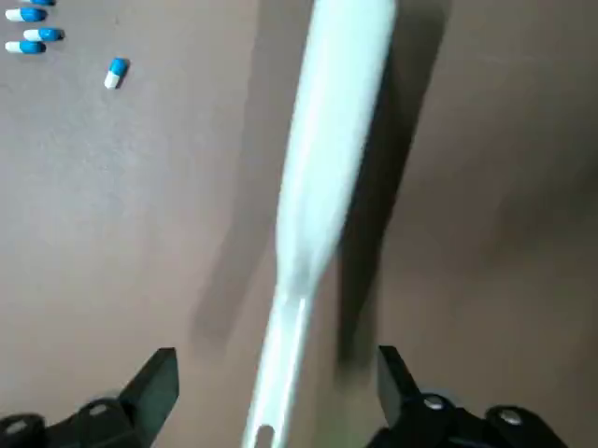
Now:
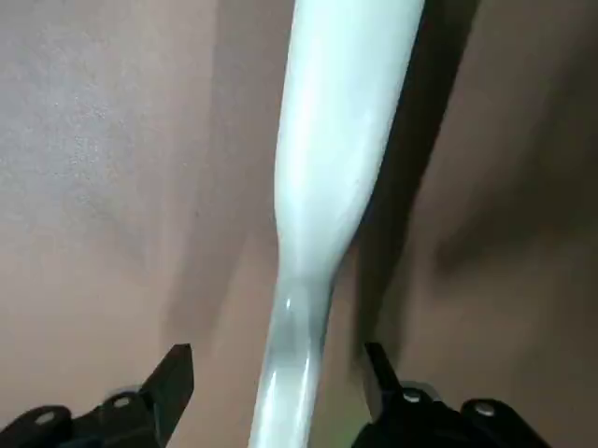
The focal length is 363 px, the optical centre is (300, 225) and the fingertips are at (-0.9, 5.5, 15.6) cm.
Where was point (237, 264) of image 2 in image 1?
[250, 282]
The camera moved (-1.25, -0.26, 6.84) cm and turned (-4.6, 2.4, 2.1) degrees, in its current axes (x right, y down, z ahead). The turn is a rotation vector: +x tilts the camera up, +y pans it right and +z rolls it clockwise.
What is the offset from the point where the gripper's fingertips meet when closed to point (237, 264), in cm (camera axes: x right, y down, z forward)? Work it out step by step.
Same point in image 1: (250, 282)
Lens distortion: small
Without the rotation = (250, 282) rotated by (4.6, -2.4, -2.1) degrees = (237, 255)
Disparity in y = 255 - 264 = -9 px, too small to triangulate
Depth by eye ≈ 20.3 cm
Right of the camera = (x - centre x) × depth / focal length = (237 - 300) × 20.3 / 363 = -3.5 cm
Down from the camera = (y - centre y) × depth / focal length = (264 - 225) × 20.3 / 363 = 2.2 cm
Offset = (right, down, depth) - fingertips = (-3.5, 2.2, 20.3) - (-0.9, 5.5, 15.6) = (-2.6, -3.3, 4.7) cm
Is that point where the fingertips would close? no
